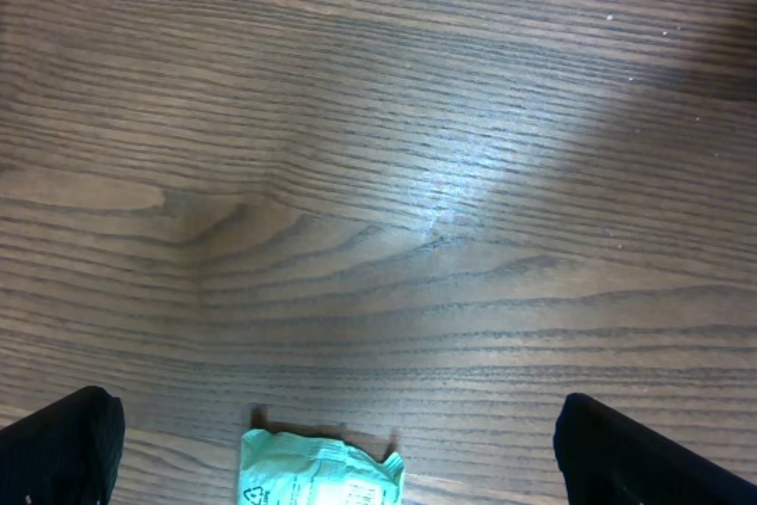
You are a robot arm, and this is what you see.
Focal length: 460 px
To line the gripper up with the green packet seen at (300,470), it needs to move 14 mm left.
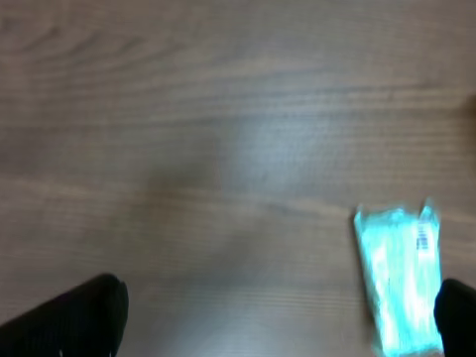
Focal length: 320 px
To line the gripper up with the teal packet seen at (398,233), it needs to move 106 mm right.
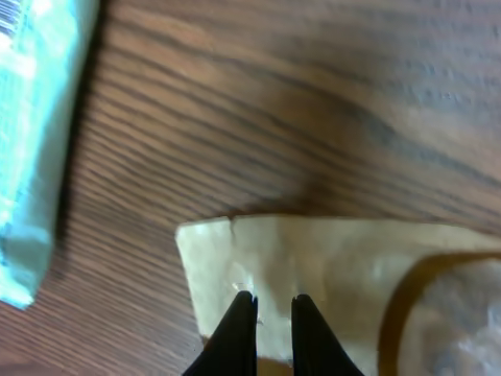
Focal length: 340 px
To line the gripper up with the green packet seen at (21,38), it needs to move 79 mm left.
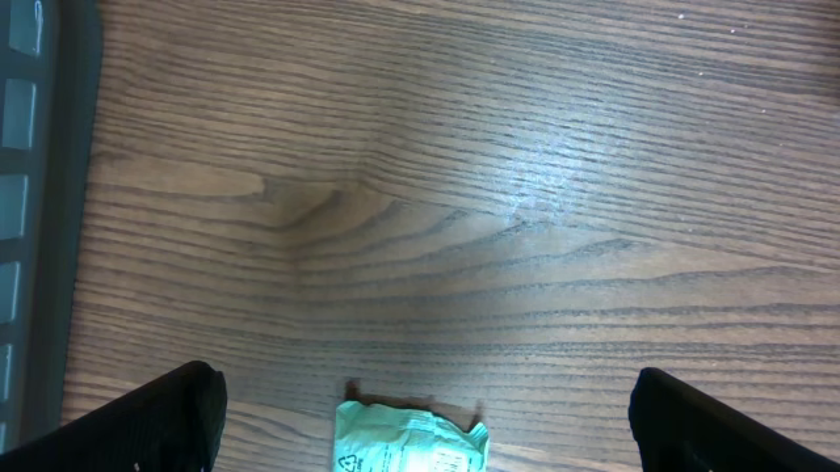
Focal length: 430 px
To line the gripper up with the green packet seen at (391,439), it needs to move 14 mm left.
